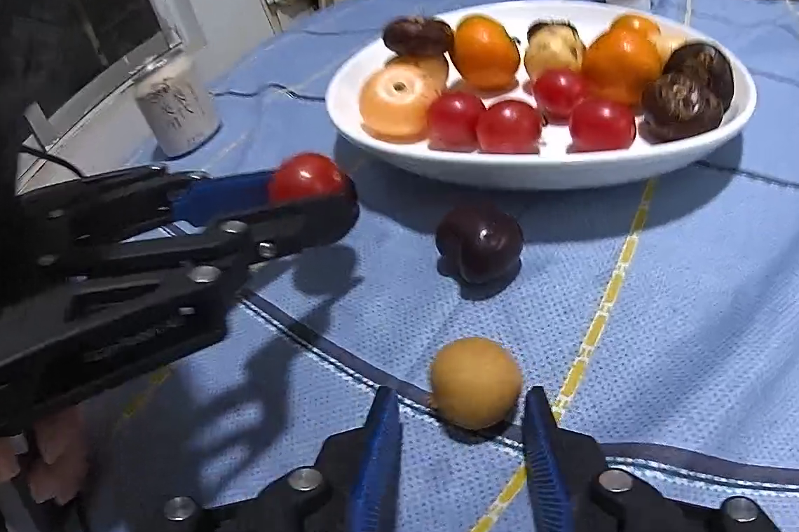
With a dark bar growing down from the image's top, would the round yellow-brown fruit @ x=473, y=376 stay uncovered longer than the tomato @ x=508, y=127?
Yes.
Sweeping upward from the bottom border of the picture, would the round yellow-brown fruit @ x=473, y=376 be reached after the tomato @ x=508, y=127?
No.
